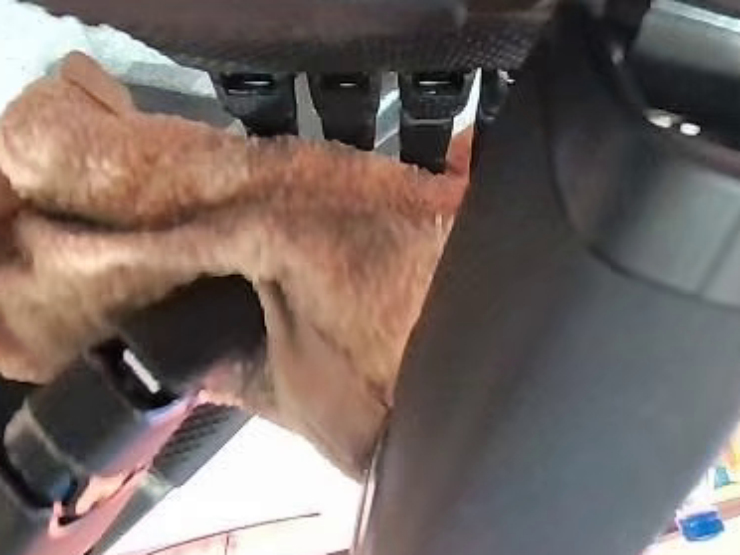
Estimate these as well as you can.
(1) How far off is the spot at <494, 235> from whoever took this picture? (in mm) Number only.
Solution: 68
(2) Please tell me the depth of the spot at <478, 313> as seen from the camera. (in mm) Number only.
Solution: 71
(3) How far is it from the spot at <478, 313> over to the spot at <727, 438>? (in mm) Number only.
Solution: 32
(4) Which is more close to camera, the spot at <536, 44> or the spot at <265, 148>?
Solution: spot at <536, 44>
(5) So how far away from us is the spot at <442, 46> in this picture? (in mm) Number only.
Solution: 79
(6) Please give distance of the spot at <442, 46> from the spot at <625, 518>. (in mm) Number only.
Solution: 65
